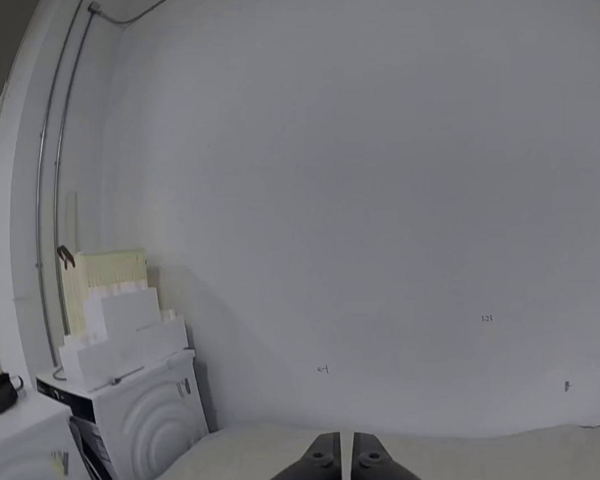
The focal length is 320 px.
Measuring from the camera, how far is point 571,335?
805 mm

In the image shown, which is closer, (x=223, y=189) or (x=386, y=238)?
(x=386, y=238)

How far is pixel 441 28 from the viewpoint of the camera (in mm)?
1033

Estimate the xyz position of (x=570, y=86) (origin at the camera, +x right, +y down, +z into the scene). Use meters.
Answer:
(0.981, -0.660, 0.828)

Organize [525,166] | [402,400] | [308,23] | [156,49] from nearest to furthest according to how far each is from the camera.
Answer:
[525,166] < [402,400] < [308,23] < [156,49]

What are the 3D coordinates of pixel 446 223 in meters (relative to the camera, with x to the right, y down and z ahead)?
(0.506, -0.072, 1.024)

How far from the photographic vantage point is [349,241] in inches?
45.78

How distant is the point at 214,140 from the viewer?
1.436 metres

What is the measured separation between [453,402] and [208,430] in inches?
47.03

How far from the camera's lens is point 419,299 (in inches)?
41.35

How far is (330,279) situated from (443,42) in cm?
106.2

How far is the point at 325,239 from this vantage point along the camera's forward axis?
1.201m

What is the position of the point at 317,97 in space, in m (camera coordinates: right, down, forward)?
(0.056, -0.587, 1.233)

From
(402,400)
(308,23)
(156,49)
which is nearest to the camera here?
(402,400)

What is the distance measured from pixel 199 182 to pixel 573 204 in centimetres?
155.9

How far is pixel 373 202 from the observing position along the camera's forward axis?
1132 millimetres

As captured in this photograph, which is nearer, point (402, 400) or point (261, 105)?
point (402, 400)

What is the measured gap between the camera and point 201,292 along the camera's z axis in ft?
4.773

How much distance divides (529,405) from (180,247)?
168.9 centimetres

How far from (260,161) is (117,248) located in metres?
1.076

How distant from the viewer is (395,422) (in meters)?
1.055

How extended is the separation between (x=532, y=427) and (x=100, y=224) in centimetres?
252.5
